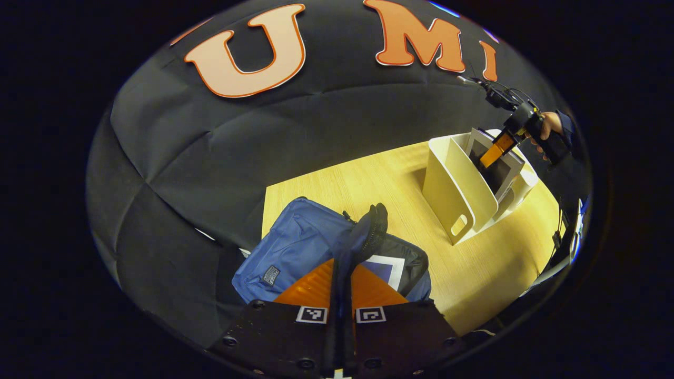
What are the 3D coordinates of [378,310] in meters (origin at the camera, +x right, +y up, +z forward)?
(0.021, -0.067, 0.064)

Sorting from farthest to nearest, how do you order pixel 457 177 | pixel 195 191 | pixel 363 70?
pixel 195 191 → pixel 457 177 → pixel 363 70

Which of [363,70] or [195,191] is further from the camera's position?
[195,191]

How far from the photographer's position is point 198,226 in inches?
19.67

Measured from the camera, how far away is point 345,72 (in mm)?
324

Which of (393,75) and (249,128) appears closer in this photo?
(393,75)

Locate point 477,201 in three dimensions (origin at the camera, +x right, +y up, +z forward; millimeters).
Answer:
(361, -21, 317)

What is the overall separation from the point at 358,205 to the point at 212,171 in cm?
52.0

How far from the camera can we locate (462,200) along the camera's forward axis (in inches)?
10.90

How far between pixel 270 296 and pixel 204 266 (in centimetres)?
39.0

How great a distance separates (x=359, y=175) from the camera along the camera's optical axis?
603 millimetres

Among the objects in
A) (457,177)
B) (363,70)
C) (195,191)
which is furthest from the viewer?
(195,191)

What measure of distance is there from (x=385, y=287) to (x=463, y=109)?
81.0 centimetres

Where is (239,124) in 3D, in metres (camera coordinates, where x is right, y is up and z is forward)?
(-0.283, 0.234, 0.398)

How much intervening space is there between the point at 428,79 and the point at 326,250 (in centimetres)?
63.1

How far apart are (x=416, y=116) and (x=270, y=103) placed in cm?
48.6

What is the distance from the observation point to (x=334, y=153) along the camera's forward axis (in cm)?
60.4

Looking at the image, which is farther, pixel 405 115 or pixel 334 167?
pixel 334 167

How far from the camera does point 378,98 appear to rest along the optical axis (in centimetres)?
41.4

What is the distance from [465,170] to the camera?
341mm

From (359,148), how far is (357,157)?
52mm

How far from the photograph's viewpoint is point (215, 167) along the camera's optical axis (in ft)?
1.539

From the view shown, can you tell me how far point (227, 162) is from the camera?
1.587ft
